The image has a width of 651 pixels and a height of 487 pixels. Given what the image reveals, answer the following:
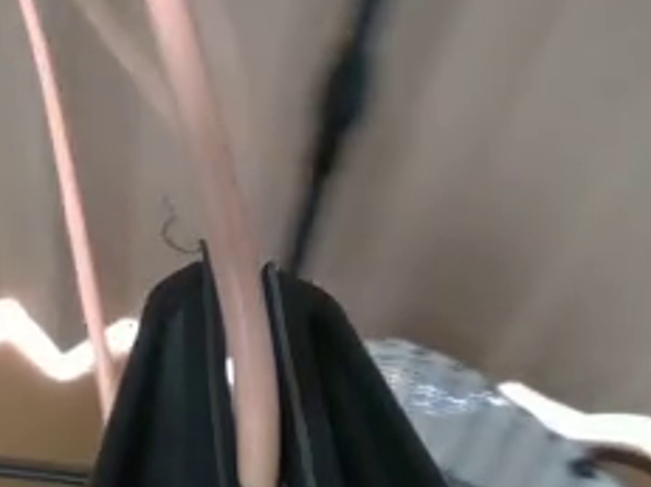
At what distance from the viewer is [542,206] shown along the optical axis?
3.420 ft

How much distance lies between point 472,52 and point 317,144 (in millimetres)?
169

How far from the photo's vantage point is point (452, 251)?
3.592ft

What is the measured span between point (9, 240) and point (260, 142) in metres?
0.329

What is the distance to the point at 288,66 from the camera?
2.775ft

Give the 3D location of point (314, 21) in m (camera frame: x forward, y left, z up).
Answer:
(0.808, 0.014, 0.188)

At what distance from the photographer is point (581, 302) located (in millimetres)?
1189

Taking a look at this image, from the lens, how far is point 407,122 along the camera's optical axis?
91.9 cm

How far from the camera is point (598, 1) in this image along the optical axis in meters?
0.829

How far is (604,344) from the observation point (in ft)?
4.137

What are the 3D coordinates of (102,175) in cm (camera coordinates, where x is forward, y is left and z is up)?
(94.4, 23.5, 7.1)

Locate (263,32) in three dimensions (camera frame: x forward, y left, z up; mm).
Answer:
(814, 58, 182)

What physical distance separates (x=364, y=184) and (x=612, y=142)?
244 millimetres

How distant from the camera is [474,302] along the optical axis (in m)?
1.182

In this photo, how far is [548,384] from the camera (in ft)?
4.415

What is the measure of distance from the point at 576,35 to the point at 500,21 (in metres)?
0.072
